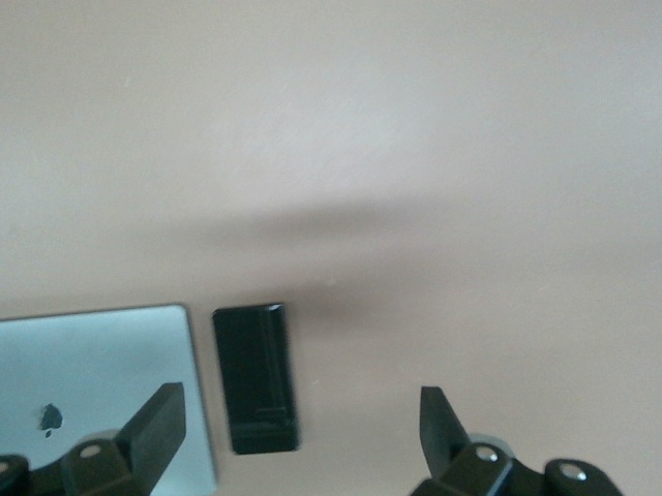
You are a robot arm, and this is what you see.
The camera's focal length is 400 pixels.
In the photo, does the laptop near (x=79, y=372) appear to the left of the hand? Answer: Yes.
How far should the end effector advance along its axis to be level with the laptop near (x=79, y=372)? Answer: Around 22.4 centimetres forward.
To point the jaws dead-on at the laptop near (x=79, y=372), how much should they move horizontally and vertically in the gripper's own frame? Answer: It's 24.0 centimetres left and 8.9 centimetres down.
